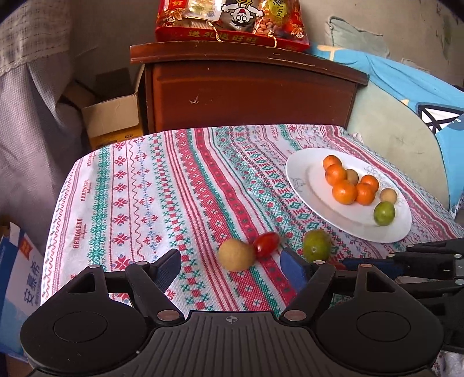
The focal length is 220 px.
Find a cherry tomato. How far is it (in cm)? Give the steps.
Location: (266, 244)
Edge pixels: (263, 233), (270, 254)
Size in pixels = √((270 - 263)² + (254 - 233)²) = 22 px
Actual size ≈ 1.9 cm
Distance from the camera = focal length × actual size / size in pixels = 220 × 1.9 / 22 = 19.0 cm
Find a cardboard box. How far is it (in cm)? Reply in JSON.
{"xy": [112, 114], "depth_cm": 37.2}
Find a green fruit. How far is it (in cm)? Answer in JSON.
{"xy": [384, 212], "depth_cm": 21.3}
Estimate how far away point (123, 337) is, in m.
0.045
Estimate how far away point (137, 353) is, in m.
0.041
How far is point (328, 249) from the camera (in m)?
0.178
